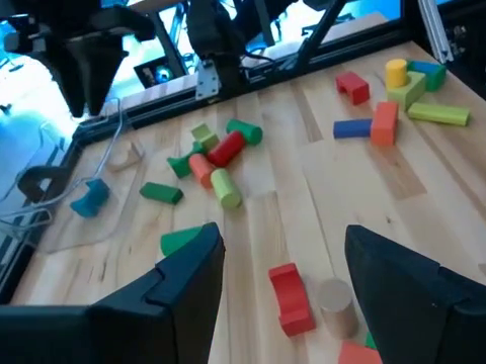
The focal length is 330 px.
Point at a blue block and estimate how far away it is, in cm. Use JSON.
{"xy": [87, 205], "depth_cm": 52.4}
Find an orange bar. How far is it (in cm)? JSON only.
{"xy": [385, 120], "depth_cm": 44.7}
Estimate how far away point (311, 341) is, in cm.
30.8
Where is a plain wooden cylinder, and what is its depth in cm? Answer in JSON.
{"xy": [335, 304], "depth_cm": 26.6}
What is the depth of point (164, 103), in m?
0.723
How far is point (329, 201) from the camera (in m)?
0.418
